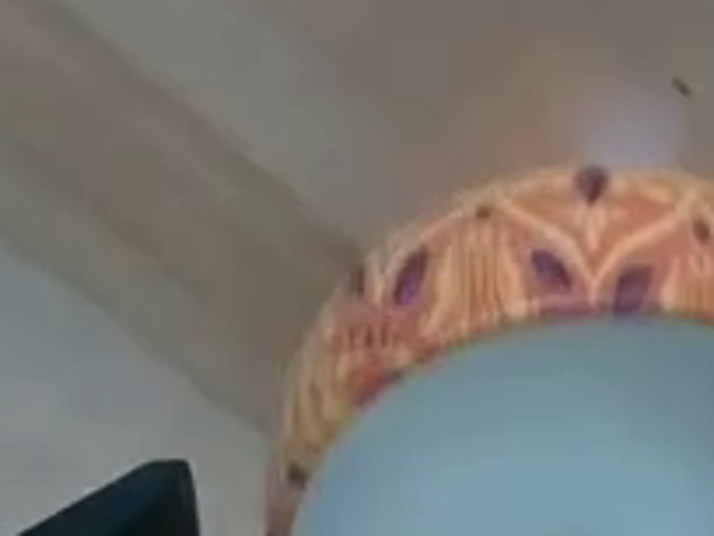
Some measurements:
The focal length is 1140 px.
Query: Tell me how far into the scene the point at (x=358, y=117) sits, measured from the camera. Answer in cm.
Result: 11
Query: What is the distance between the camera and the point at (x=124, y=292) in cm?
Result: 12
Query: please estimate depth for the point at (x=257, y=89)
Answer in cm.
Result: 11
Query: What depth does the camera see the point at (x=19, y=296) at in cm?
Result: 12
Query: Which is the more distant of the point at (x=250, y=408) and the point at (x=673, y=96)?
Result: point at (x=250, y=408)
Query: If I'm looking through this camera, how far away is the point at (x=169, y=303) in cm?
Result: 12
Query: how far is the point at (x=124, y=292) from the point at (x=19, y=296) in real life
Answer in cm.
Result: 1
